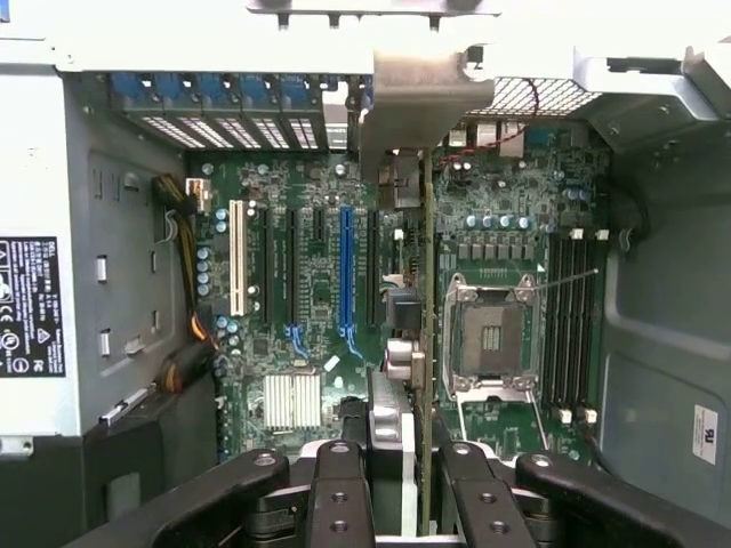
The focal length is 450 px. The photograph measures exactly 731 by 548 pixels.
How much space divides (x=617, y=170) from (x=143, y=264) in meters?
0.34

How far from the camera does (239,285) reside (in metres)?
0.34

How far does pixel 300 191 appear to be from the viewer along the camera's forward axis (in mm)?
344

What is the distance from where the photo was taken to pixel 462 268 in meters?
0.35

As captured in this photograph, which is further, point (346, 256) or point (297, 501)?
point (346, 256)

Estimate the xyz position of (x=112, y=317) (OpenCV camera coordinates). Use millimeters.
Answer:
(-134, 20, 238)

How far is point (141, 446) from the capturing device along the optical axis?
232mm

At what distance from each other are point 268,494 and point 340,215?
26.4cm

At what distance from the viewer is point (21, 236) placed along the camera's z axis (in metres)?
0.20

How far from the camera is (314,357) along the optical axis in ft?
1.16

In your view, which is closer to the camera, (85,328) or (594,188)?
(85,328)

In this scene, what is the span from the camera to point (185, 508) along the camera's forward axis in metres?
0.08

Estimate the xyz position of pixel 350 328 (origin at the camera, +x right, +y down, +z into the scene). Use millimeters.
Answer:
(-11, 37, 343)

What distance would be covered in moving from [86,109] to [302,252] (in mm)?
171

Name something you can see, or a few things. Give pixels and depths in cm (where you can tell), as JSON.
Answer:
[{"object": "motherboard", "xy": [287, 184], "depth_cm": 34.3}, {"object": "gpu", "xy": [425, 344]}, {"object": "CPU socket", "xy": [490, 336], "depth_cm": 35.7}]

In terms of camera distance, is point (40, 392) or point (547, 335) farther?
point (547, 335)

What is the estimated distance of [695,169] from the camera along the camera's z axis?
0.26 metres

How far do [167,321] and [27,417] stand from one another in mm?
113
